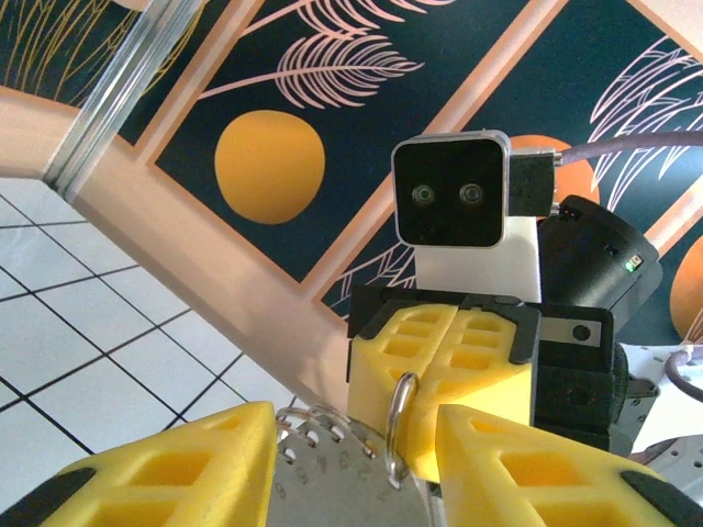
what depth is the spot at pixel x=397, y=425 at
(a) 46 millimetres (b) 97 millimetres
(b)
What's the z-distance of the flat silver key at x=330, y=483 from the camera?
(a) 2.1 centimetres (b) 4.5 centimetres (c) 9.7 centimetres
(c)
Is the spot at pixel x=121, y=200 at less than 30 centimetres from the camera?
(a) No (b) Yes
(a)
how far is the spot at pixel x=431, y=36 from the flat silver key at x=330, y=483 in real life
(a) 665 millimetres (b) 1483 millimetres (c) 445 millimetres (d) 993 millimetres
(a)
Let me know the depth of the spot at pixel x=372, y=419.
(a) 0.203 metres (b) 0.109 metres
(b)
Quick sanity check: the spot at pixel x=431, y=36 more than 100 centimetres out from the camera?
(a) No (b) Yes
(a)
